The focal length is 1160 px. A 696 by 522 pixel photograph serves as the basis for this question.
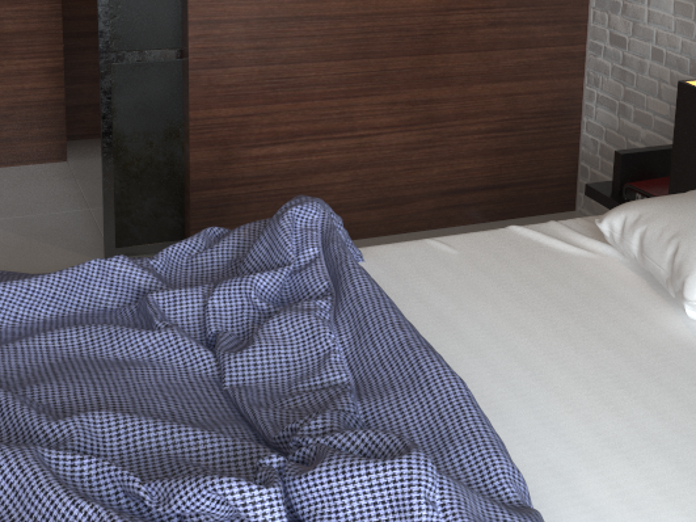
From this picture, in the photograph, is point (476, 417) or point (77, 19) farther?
point (77, 19)

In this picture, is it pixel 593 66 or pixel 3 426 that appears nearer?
pixel 3 426

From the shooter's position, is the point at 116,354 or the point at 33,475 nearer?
the point at 33,475

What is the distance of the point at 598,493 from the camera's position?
2.00 m

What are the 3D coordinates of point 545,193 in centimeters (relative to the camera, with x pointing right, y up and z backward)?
(76, 25, -442)

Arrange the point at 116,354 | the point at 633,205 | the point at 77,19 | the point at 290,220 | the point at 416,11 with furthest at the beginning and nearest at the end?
the point at 77,19
the point at 416,11
the point at 633,205
the point at 290,220
the point at 116,354

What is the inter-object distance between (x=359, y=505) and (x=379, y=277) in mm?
1172

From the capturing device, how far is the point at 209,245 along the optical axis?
8.84ft

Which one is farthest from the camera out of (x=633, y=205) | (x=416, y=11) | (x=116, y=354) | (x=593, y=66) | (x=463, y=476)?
(x=593, y=66)

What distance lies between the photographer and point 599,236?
306 centimetres

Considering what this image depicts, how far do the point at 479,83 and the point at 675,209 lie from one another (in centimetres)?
150

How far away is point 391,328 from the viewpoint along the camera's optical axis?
215 centimetres

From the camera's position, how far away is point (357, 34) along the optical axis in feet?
12.8

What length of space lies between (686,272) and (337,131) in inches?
68.0

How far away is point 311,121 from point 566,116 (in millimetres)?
1026

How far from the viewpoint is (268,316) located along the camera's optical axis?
2346 millimetres

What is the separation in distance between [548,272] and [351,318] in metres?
0.78

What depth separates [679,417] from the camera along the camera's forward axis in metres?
2.22

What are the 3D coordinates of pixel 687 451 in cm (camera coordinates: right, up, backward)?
(61, -34, -211)

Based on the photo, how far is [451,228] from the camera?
4309 millimetres

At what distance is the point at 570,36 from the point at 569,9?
0.33 ft

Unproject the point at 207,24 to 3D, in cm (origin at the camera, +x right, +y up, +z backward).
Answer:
(-46, 76, -371)

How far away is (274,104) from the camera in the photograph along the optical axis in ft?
12.8
